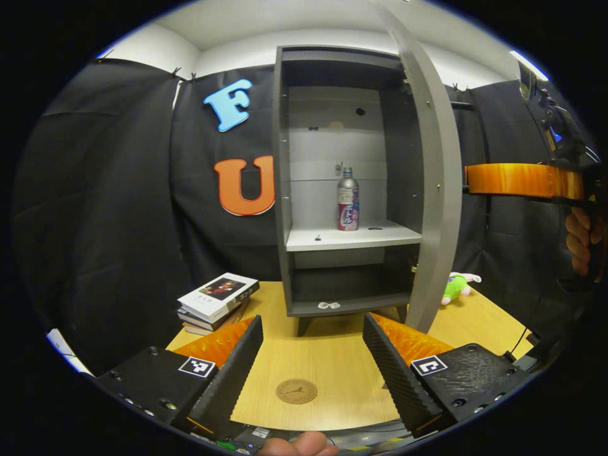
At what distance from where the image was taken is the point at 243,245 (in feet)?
2.891

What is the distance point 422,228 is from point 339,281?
31.3cm

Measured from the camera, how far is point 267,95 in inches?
30.08

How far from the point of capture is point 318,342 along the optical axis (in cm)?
48.1

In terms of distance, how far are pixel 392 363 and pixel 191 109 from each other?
3.893ft

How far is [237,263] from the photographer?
89.8 centimetres

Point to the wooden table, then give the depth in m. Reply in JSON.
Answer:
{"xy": [332, 368], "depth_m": 0.381}

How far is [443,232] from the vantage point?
0.327 m

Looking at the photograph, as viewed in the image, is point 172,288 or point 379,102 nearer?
point 379,102

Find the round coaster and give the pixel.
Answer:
[296, 390]

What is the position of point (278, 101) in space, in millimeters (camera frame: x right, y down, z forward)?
(-56, -293, 337)

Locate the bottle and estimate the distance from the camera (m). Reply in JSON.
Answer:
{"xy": [347, 201], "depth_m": 0.520}

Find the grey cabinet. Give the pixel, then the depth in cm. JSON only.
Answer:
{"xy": [281, 190], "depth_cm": 39.0}

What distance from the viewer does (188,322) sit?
1.641 ft

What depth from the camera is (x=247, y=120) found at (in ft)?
2.572

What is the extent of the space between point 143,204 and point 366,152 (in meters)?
0.923

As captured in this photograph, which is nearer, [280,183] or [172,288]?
[280,183]

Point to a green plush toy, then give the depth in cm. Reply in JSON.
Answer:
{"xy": [456, 287], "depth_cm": 53.5}

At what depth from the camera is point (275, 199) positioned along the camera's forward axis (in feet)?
1.292

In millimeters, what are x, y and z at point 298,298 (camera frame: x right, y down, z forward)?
(-16, 220, 526)

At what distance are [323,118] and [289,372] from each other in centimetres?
86.8
